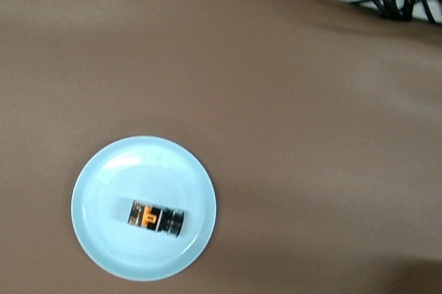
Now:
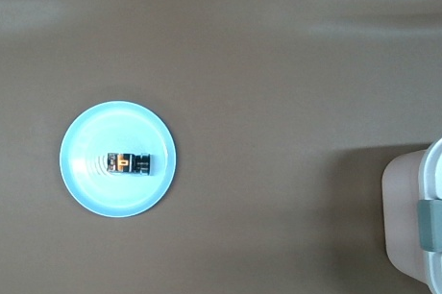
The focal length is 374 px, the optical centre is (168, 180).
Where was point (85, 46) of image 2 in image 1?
[136, 59]
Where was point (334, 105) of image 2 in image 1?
[419, 202]
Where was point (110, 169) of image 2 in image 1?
[131, 221]
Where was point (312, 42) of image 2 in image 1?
[413, 120]
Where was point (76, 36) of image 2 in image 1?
[127, 42]
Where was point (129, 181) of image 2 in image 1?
[152, 239]
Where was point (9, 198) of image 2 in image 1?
[1, 222]
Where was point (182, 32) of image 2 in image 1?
[258, 69]
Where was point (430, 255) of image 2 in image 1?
out of view
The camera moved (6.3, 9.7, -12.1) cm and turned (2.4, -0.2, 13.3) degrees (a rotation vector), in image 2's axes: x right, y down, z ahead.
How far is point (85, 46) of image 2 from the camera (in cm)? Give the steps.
Same point in image 1: (136, 59)
Lens distortion: small
With the camera's turn undone = (136, 59) rotated by (-2.4, 0.2, -13.3) degrees = (113, 86)
Disparity in y = 86 - 46 = 40 px
Pixels from centre = 86 - 180 = -94 px
Depth = (focal length * move down - pixels from centre * move ahead) / disparity = (374 * 9.7 - (-94) * (-12.1)) / 40 = (3627.8 - 1137.4) / 40 = 2490.4 / 40 = 62.3 cm
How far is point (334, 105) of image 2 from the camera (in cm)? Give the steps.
Same point in image 1: (419, 202)
Lens distortion: small
With the camera's turn undone = (419, 202) rotated by (-2.4, 0.2, -13.3) degrees = (421, 159)
Disparity in x = 421 - 334 = 87 px
Pixels from centre = 421 - 168 = 253 px
Depth = (focal length * move right - pixels from centre * move ahead) / disparity = (374 * 6.3 - 253 * (-12.1)) / 87 = (2356.2 - (-3061.3)) / 87 = 5417.5 / 87 = 62.3 cm
